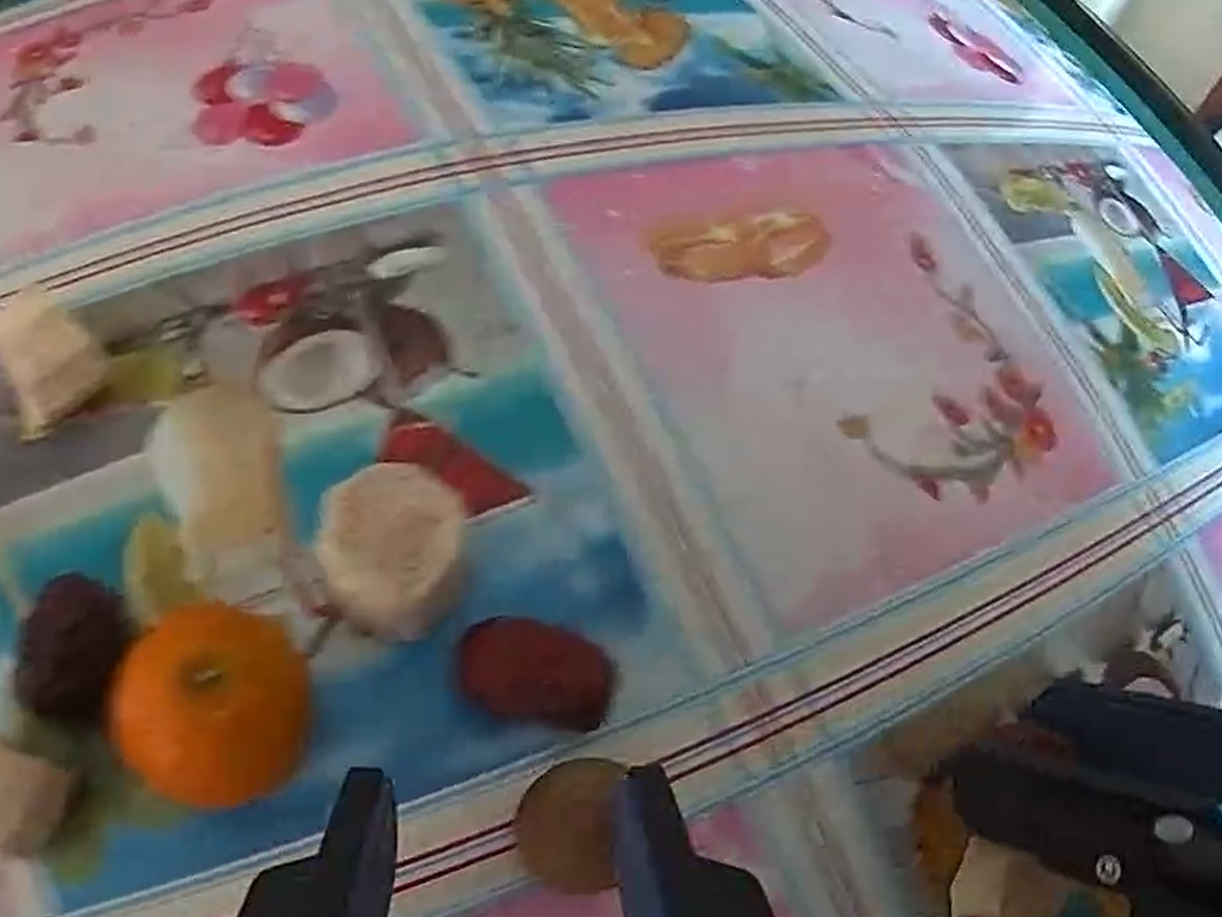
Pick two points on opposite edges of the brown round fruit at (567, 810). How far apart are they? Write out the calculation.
Real span ≈ 2.2 cm
Edges: (561, 891), (572, 759)
Span in the image = √((572 − 561)² + (891 − 759)²) = 132 px
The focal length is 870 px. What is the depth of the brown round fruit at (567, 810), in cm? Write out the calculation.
Distance from the camera = focal length × real span / span in the image = 870 × 2.2 / 132 = 14.5 cm
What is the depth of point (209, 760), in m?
0.123
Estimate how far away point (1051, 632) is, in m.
0.173
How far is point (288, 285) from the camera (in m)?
0.183
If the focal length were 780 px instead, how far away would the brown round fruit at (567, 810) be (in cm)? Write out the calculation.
Distance from the camera = focal length × real span / span in the image = 780 × 2.2 / 132 = 13.0 cm
